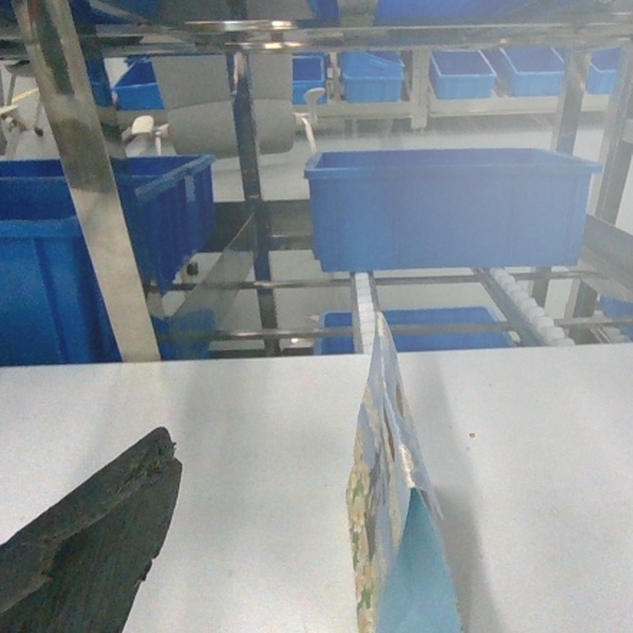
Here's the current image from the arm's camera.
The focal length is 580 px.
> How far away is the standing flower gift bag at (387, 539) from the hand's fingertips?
~18.9 cm.
